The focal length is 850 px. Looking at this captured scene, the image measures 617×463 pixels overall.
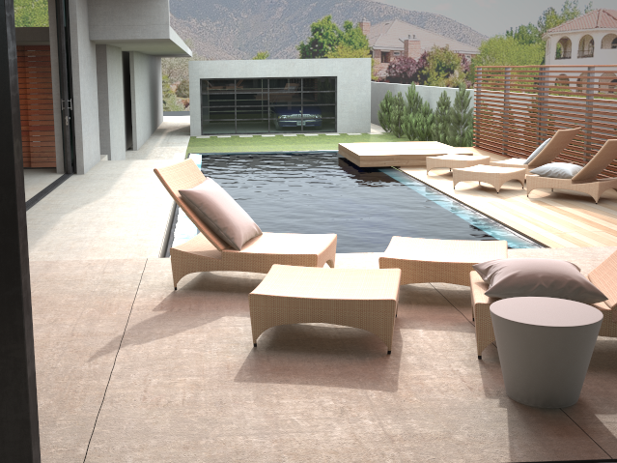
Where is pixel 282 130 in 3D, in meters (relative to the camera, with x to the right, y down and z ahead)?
(-1.00, -3.84, 32.19)

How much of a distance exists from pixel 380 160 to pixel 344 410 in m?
11.5

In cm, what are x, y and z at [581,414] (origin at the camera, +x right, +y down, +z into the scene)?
(116, 77, 375)

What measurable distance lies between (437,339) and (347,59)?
91.9 ft

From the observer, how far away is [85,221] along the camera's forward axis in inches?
395

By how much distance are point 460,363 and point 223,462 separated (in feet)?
5.11

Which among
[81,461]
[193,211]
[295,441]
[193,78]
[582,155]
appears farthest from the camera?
[193,78]

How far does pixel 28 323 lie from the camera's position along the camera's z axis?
271 cm

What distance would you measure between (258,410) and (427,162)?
10.8 m

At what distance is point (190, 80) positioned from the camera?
103 ft

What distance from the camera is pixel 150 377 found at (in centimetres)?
412

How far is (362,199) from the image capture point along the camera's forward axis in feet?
38.3

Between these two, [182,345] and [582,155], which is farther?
[582,155]

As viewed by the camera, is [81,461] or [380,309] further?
[380,309]

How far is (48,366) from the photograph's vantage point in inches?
168

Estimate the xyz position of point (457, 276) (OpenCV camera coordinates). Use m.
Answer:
(0.90, 0.28, 5.31)

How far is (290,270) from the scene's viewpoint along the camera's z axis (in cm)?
510

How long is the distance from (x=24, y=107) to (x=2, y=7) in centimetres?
1715

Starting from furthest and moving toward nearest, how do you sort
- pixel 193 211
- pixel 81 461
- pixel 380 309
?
pixel 193 211, pixel 380 309, pixel 81 461

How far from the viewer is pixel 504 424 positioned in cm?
363

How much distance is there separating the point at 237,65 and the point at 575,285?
92.1ft

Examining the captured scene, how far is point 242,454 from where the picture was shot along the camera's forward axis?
3.32 m

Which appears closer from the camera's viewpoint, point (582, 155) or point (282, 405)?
point (282, 405)
